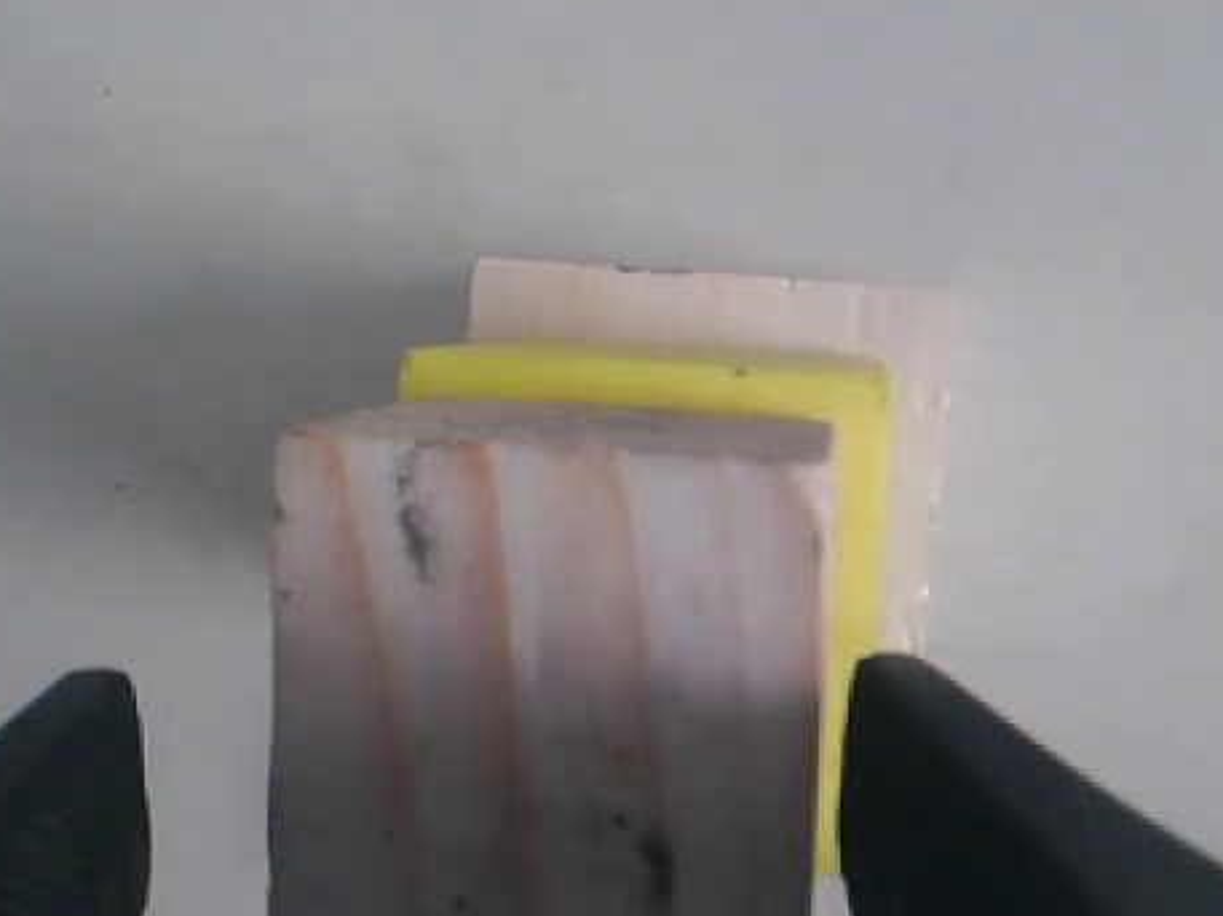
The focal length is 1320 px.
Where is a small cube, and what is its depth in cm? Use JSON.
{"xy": [552, 606], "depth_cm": 11.7}
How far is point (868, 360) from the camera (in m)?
0.209
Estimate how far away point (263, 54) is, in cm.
33.2
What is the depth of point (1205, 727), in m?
0.277
